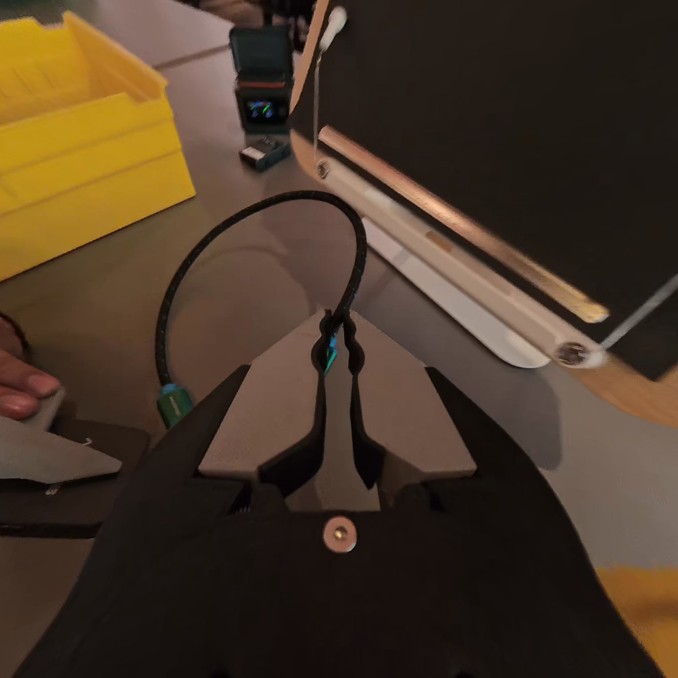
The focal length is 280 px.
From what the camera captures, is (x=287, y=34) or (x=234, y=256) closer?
(x=234, y=256)

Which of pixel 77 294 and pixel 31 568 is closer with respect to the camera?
pixel 31 568

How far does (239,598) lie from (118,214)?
0.351 meters

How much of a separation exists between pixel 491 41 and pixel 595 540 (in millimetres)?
291

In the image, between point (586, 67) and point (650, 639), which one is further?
point (586, 67)

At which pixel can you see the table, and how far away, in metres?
[256,286], 0.266 metres

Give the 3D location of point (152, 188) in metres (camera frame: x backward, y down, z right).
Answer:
(-0.284, -0.150, -0.186)

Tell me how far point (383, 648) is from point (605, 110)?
199 mm

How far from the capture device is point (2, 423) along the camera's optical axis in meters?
0.135

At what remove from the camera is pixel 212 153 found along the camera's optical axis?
368 mm

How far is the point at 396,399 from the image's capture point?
83 millimetres

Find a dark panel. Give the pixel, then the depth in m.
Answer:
[513, 110], 0.143 m

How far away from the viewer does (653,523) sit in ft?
0.606

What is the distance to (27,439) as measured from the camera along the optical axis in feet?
0.452

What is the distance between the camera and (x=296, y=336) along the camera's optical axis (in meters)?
0.111

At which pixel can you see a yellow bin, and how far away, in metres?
(73, 139), 0.219 metres

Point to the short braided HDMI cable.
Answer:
(244, 214)

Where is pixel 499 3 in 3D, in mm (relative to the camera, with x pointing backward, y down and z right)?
(-137, -162, 77)

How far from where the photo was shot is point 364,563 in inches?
1.82

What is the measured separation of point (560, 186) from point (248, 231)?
264 mm

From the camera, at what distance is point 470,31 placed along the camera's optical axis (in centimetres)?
14.6
